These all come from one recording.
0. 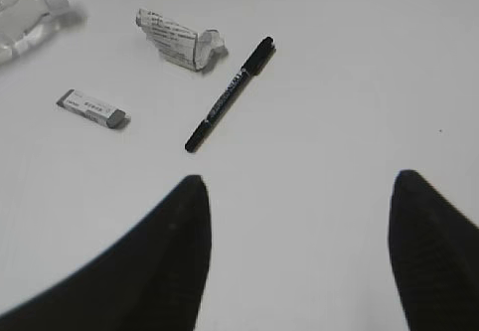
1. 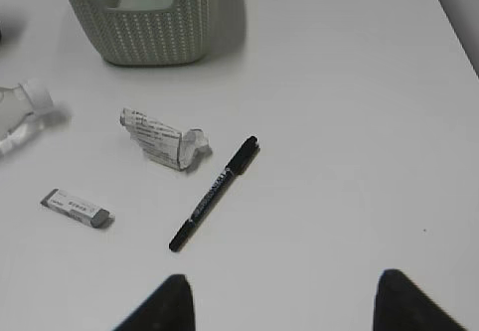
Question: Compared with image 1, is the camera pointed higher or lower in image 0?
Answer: Lower.

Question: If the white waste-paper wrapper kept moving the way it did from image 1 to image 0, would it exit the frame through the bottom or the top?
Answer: The top.

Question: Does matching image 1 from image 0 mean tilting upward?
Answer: Yes.

